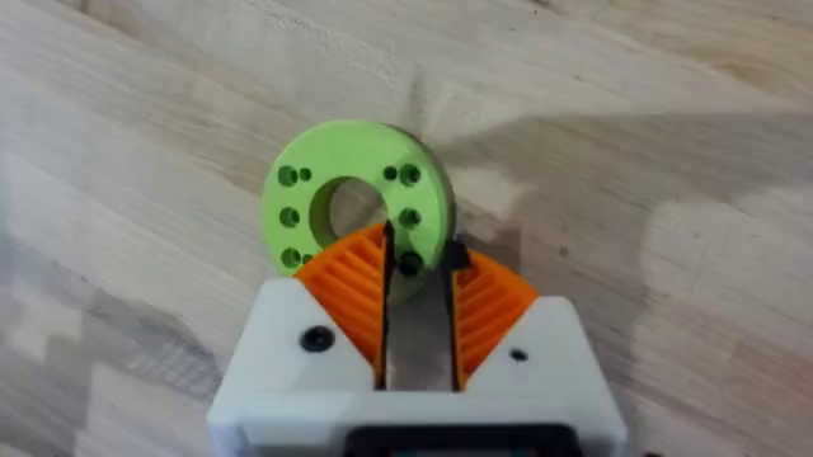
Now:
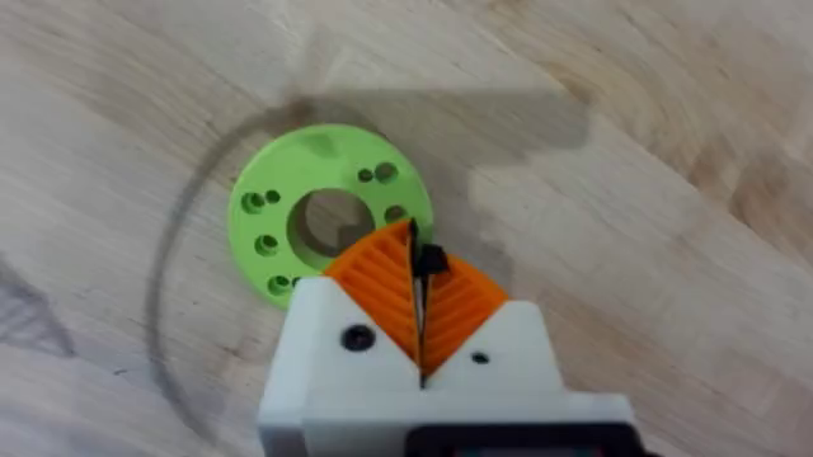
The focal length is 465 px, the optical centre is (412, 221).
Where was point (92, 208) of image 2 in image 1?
[238, 272]
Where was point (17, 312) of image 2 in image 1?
[193, 368]
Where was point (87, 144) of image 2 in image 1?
[231, 214]
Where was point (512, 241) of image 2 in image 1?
[680, 279]
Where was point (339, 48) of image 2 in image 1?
[442, 86]
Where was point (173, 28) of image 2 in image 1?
[290, 99]
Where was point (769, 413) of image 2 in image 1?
out of view
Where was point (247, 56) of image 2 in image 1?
[354, 112]
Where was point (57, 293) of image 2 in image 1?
[218, 350]
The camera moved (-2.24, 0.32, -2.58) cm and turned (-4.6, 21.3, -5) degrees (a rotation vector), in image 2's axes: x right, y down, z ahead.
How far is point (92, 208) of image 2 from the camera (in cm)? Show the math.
Match in image 1: (238, 272)
Lens distortion: small
Corrected for the turn = (238, 272) rotated by (4.6, -21.3, 5) degrees = (-6, 214)
Parallax in x = -6 − 92 = -98 px
Pixels from centre = -6 − 412 = -418 px
Depth = (focal length × move right − pixels from centre × move ahead) ÷ parallax = (465 × (-2.24) − (-418) × (-2.58)) ÷ (-98) = (-1041.6 − 1078.44) ÷ (-98) = -2120.04 ÷ (-98) = 21.6 cm
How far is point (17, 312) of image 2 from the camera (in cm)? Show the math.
Match in image 1: (193, 368)
Lens distortion: small
Corrected for the turn = (193, 368) rotated by (4.6, -21.3, 5) degrees = (-84, 333)
Parallax in x = -84 − 17 = -101 px
Pixels from centre = -84 − 412 = -496 px
Depth = (focal length × move right − pixels from centre × move ahead) ÷ parallax = (465 × (-2.24) − (-496) × (-2.58)) ÷ (-101) = (-1041.6 − 1279.68) ÷ (-101) = -2321.28 ÷ (-101) = 23.0 cm
